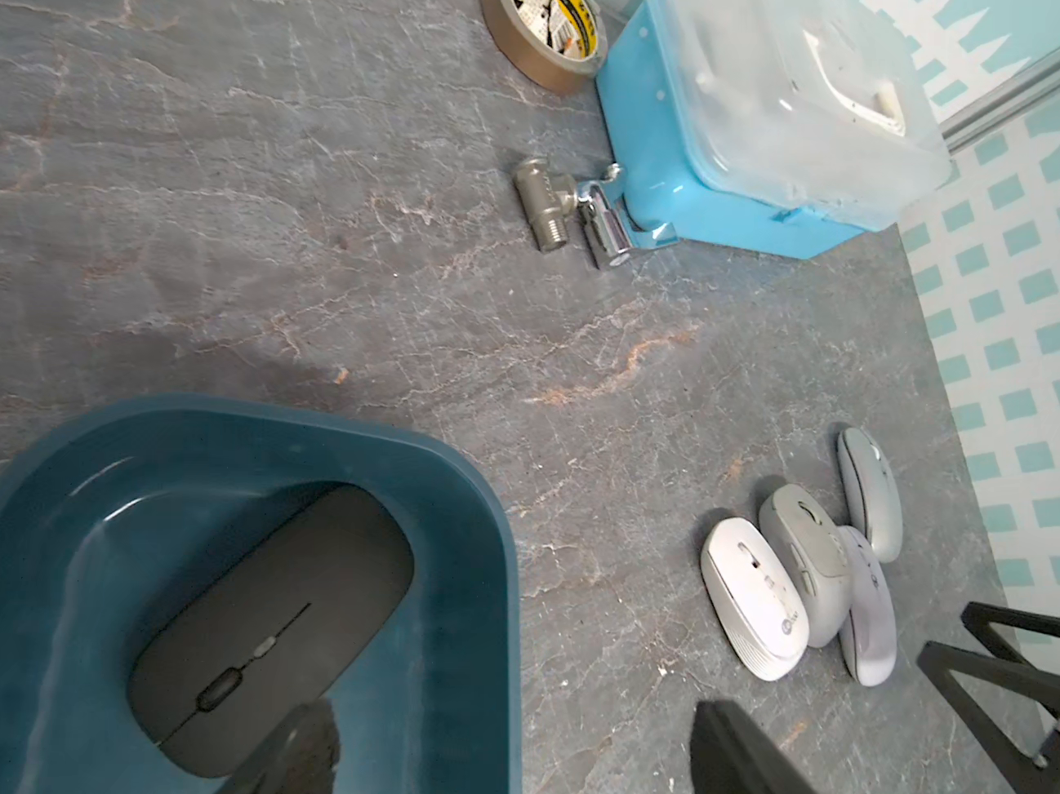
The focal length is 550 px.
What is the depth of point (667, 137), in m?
0.375
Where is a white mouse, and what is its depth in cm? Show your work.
Position in the image: (754, 598)
Endpoints: (718, 615), (790, 580)
Apparent span = √((790 - 718)² + (615 - 580)²) = 80 px
Physical span ≈ 5.4 cm
Distance from the camera = focal length · physical span / apparent span = 550 · 5.4 / 80 = 37.1 cm
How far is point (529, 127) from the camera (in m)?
0.386
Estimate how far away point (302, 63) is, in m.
0.304
